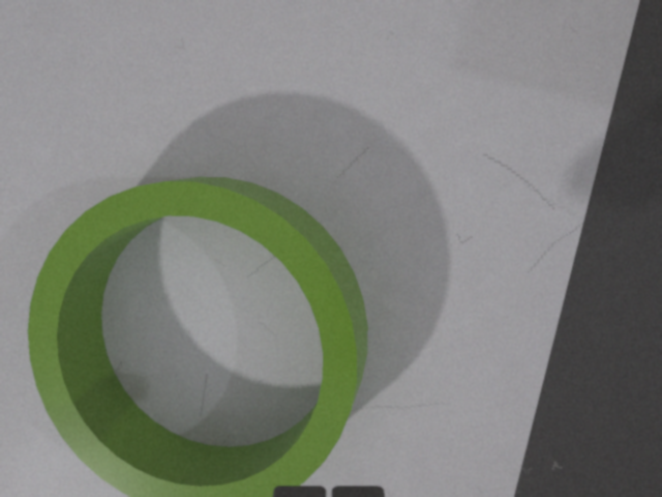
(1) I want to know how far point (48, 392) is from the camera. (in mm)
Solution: Around 181 millimeters
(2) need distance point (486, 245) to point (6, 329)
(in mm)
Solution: Around 155 millimeters
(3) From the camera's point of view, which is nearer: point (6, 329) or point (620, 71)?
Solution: Point (620, 71)
